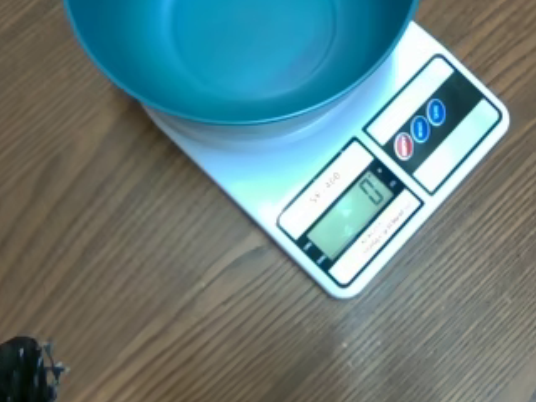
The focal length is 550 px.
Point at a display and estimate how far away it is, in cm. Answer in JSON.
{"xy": [347, 218], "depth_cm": 30.5}
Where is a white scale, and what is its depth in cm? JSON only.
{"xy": [342, 175], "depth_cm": 30.8}
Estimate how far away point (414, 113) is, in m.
0.317
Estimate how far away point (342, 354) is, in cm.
30.5
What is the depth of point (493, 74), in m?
0.345
